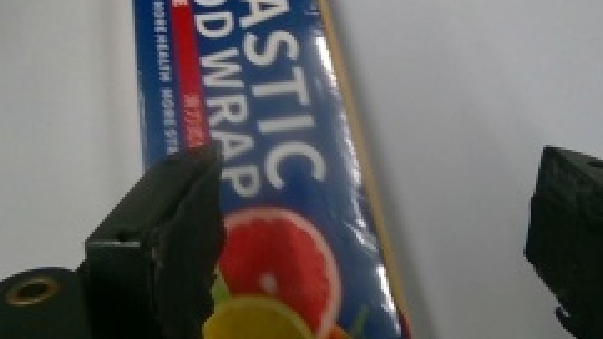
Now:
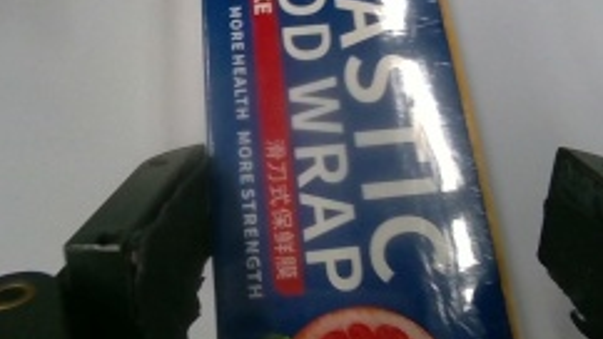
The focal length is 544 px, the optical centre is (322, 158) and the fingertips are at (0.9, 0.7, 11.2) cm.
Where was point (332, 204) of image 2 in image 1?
[236, 137]
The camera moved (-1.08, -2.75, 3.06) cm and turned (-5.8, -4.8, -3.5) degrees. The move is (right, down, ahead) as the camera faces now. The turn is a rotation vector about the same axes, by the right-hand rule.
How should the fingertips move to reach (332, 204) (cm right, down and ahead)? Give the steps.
Match in image 1: (236, 137)
Lens distortion: small
With the camera's turn undone = (236, 137) rotated by (5.8, 4.8, 3.5) degrees = (285, 78)
Shift in y = 78 - 204 = -126 px
Pixels from centre = 78 - 158 = -80 px
Depth = (focal length * move down - pixels from centre * move ahead) / shift = (544 * (-2.75) - (-80) * 3.06) / (-126) = (-1496 - (-244.8)) / (-126) = -1251.2 / (-126) = 9.9 cm
Right of the camera = (x - centre x) * depth / focal length = (332 - 322) * 9.9 / 544 = 0.2 cm
Down from the camera = (y - centre y) * depth / focal length = (204 - 158) * 9.9 / 544 = 0.8 cm
From the fingertips = (right, down, depth) - fingertips = (0.2, 0.8, 9.9) - (0.9, 0.7, 11.2) = (-0.7, 0.1, -1.3) cm
If I closed now, would that point be between the fingertips? yes
